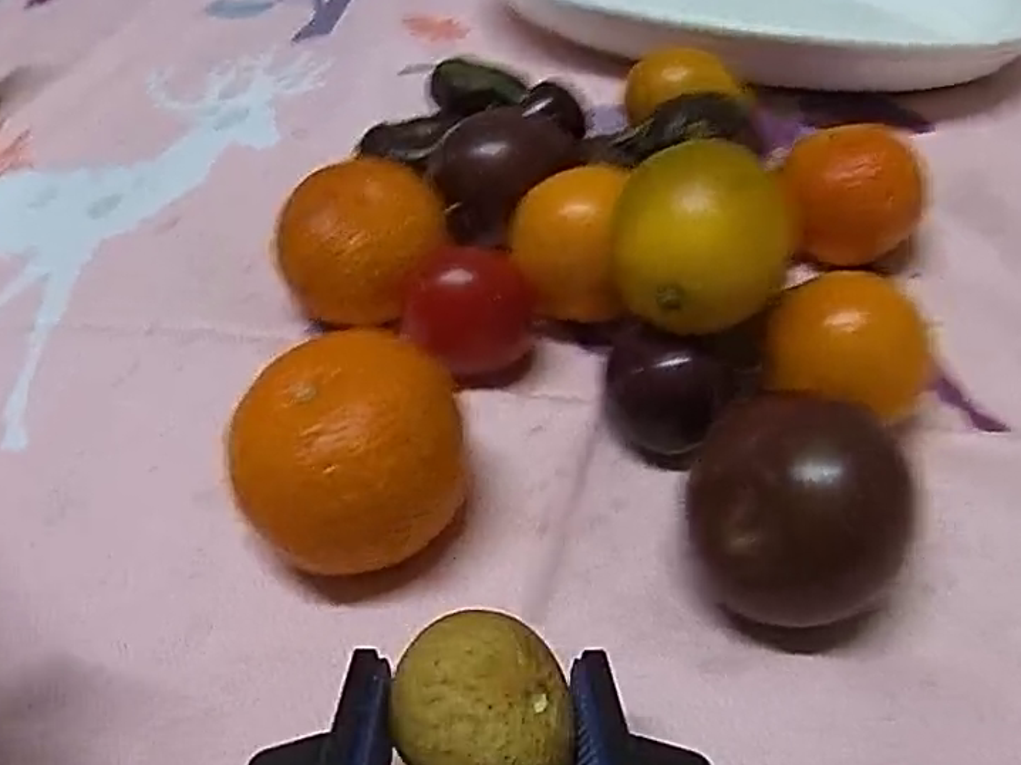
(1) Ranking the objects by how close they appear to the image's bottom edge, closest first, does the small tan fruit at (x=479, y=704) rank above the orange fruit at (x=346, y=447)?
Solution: yes
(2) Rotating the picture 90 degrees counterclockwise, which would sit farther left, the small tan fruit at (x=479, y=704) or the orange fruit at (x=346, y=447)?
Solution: the orange fruit
